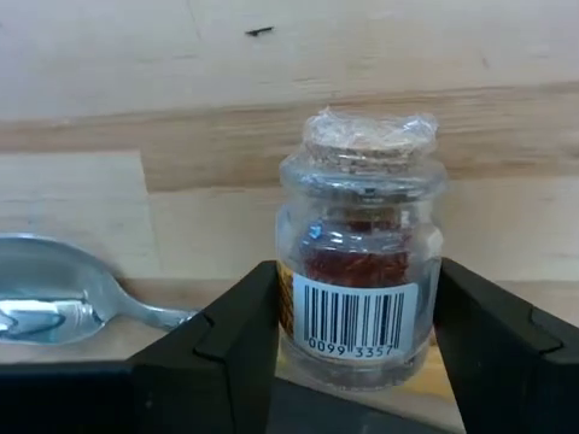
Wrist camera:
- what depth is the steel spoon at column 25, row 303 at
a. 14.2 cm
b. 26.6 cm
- a
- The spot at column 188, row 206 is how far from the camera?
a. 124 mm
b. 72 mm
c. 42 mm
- a
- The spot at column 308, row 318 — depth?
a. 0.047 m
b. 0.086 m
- b
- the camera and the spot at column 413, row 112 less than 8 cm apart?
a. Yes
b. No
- b
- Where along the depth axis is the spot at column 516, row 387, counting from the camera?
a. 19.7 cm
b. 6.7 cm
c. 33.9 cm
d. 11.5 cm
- b
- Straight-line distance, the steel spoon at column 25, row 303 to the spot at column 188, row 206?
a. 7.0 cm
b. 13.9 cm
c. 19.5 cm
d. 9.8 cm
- a
